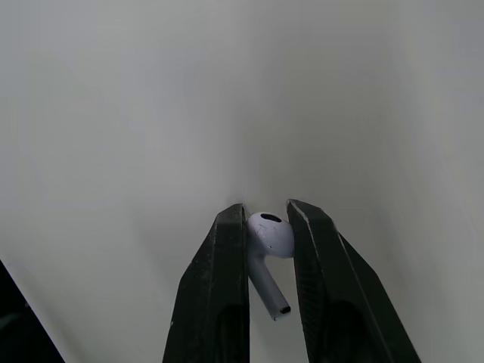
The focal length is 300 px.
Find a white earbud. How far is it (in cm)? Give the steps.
Position in the image: (269, 240)
Opposite edges: (270, 213), (272, 317)
Size in the image = √((272 - 270)² + (317 - 213)²) = 104 px
Real size ≈ 2.9 cm
Depth = focal length · real size / size in the image = 300 · 2.9 / 104 = 8.4 cm
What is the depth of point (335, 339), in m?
0.064
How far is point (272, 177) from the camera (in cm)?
10.2
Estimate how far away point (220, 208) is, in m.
0.105
